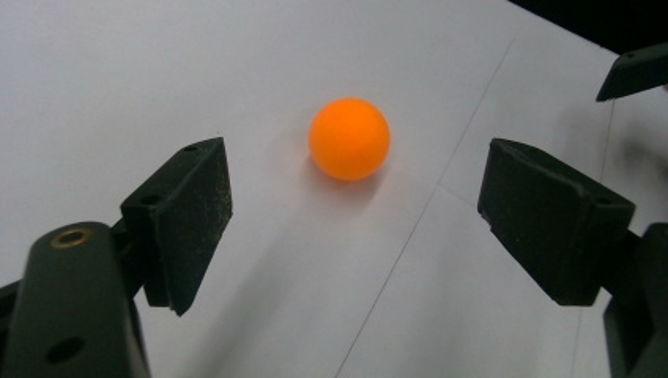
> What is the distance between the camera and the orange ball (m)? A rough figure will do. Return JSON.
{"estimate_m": 0.15}
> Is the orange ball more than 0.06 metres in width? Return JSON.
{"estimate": false}
